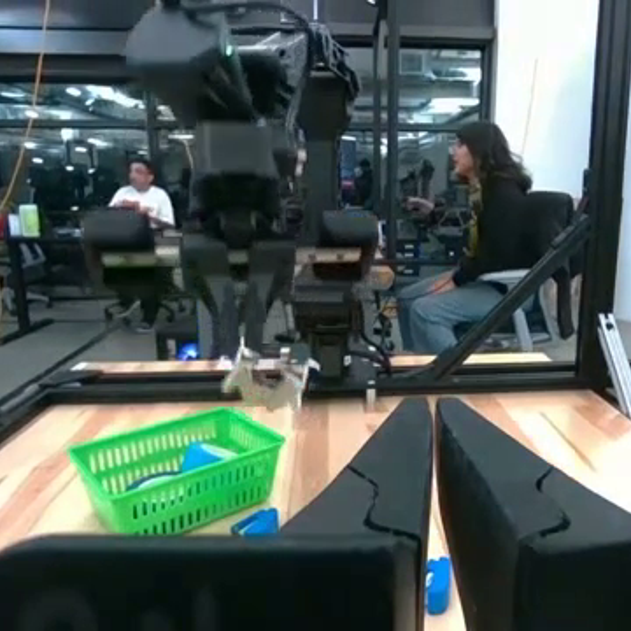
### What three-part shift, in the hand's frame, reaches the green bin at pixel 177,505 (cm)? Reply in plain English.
You'd move 17.1 cm left, 23.1 cm down and 27.0 cm forward.

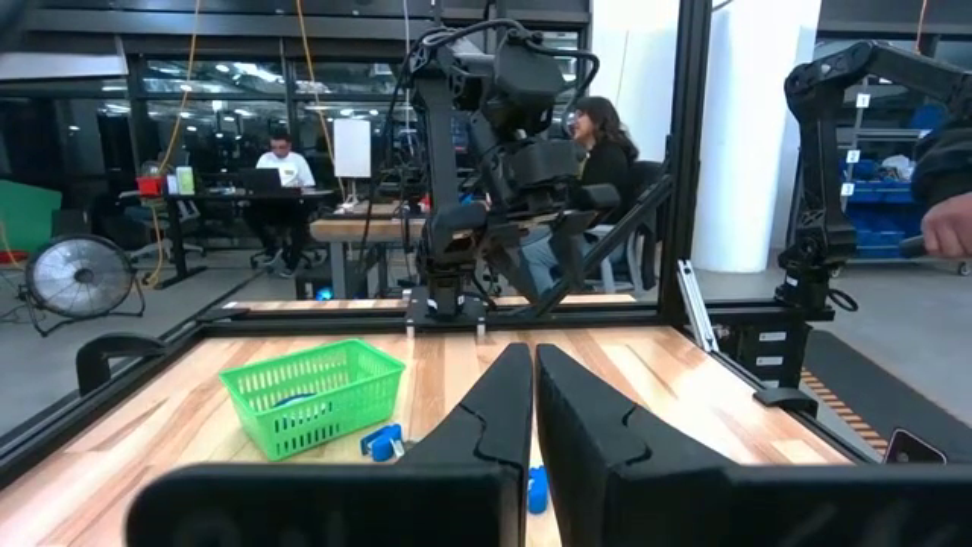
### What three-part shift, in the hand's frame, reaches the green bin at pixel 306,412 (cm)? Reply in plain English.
You'd move 17.6 cm left, 20.9 cm down and 27.7 cm forward.

